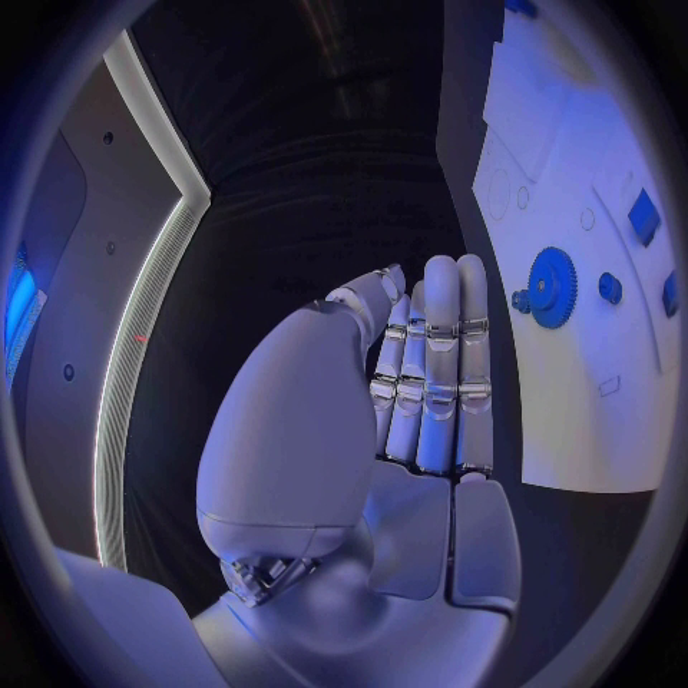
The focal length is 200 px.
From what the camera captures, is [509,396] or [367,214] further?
[367,214]

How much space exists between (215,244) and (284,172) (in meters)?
0.595

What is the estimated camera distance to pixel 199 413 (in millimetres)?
639

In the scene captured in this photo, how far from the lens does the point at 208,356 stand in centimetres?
72.2

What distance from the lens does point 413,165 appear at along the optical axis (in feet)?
2.659

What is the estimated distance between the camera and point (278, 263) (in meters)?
0.822

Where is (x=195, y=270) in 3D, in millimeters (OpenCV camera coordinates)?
(-965, -378, 984)

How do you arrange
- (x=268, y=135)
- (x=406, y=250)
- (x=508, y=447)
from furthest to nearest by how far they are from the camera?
1. (x=268, y=135)
2. (x=406, y=250)
3. (x=508, y=447)

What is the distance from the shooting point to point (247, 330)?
0.725 meters

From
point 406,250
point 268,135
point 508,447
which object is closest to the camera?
point 508,447

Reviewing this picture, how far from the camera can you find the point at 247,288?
31.87 inches

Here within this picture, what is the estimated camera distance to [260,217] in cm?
100.2

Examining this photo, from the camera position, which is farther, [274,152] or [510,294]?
[274,152]

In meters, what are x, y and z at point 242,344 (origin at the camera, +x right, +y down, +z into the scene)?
(-0.412, 0.001, 0.705)

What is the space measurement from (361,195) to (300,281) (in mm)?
468

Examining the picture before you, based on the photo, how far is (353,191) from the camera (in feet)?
2.852

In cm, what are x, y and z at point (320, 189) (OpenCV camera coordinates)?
(-14.7, -68.0, 93.8)

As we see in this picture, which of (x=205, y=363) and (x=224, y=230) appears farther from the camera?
(x=224, y=230)

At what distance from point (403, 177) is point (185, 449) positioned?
140.2cm

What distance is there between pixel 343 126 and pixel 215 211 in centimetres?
110.9

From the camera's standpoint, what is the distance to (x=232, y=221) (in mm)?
1078

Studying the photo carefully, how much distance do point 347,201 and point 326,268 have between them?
0.348m

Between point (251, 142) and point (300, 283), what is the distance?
120.2 cm
